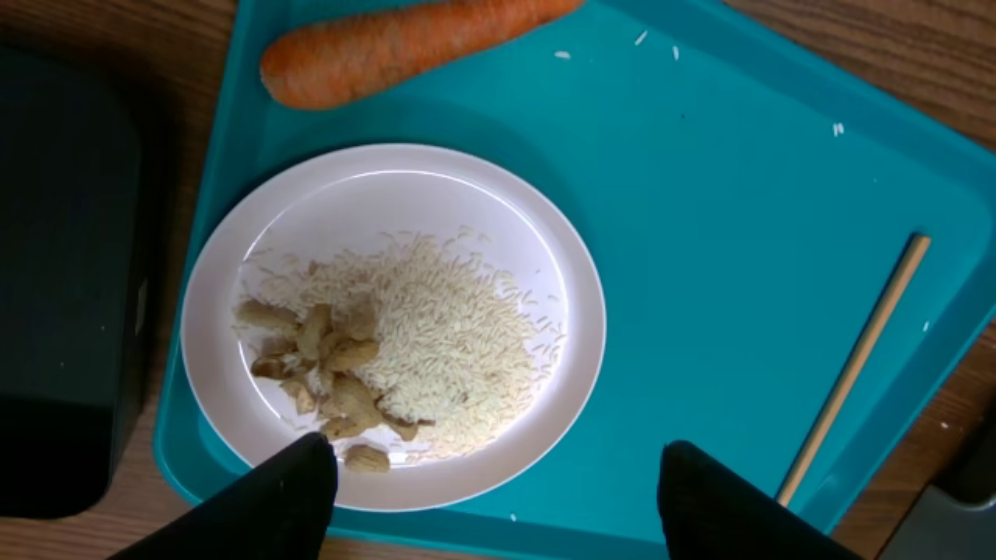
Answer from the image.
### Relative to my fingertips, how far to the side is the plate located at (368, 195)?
Left: 54 mm

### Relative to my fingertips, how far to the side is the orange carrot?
Left: 54 mm

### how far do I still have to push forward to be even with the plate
136 mm

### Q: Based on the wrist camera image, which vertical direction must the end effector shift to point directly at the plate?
Up

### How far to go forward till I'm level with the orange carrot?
115 mm

